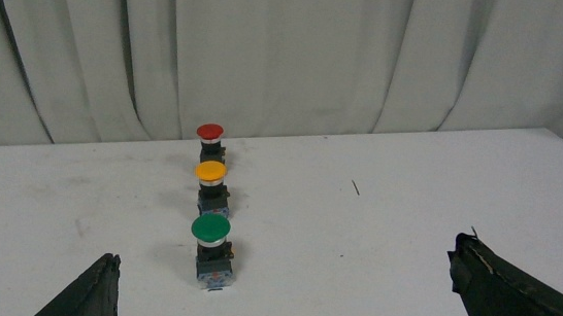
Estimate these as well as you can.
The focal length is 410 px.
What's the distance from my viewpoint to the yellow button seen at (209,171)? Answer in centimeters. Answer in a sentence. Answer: The camera's distance to the yellow button seen at (209,171) comes out to 48.3 cm.
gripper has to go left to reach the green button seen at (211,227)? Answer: Yes
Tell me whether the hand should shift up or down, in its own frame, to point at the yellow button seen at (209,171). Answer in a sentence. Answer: In the tool frame, pointing straight at the yellow button seen at (209,171) requires the gripper to move down.
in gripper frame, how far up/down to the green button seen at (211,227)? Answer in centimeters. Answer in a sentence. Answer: The up/down offset of the green button seen at (211,227) from the tool axis, in the gripper's own frame, is 18.0 cm down.
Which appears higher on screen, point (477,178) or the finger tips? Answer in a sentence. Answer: In the picture, point (477,178) appears higher than the finger tips.
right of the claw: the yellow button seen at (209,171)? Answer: No
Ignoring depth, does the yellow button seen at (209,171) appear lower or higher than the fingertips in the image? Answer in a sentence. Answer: The yellow button seen at (209,171) is higher in the image.
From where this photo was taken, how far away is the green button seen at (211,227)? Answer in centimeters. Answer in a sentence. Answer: The green button seen at (211,227) is at a depth of 39.3 cm.
